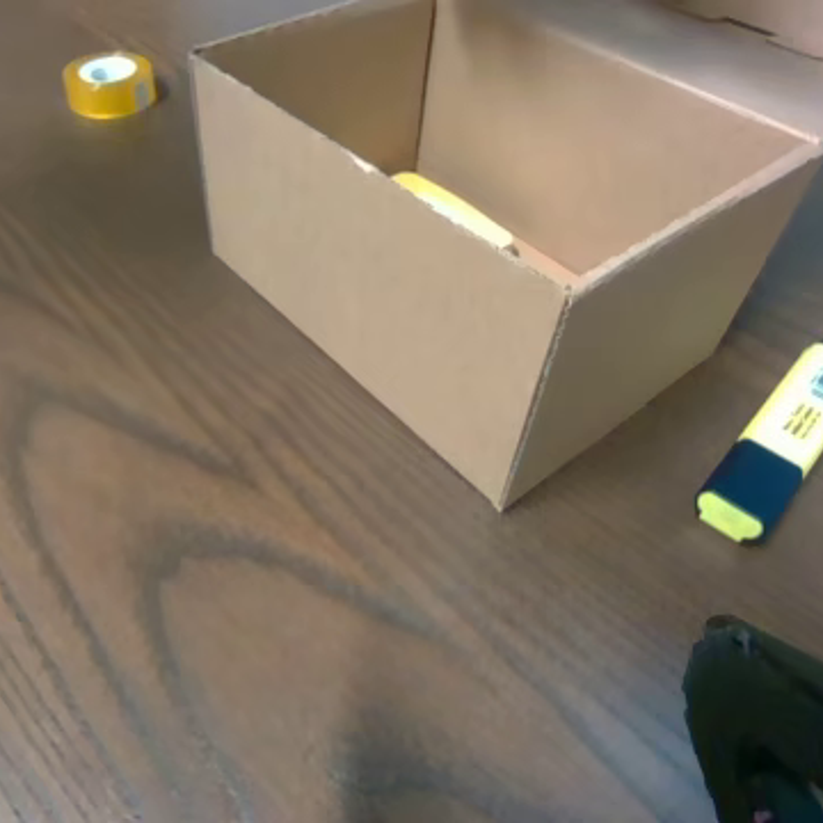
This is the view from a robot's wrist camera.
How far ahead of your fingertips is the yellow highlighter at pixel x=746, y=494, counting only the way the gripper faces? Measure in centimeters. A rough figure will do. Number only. 15
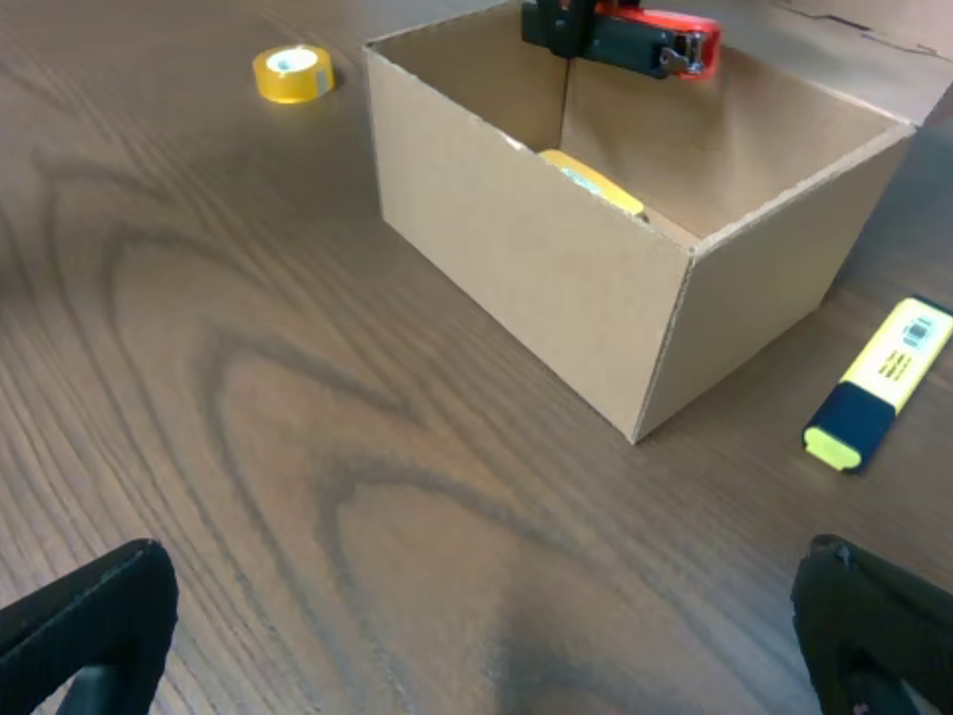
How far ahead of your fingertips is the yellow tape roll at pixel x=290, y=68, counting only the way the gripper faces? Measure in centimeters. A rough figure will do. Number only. 42
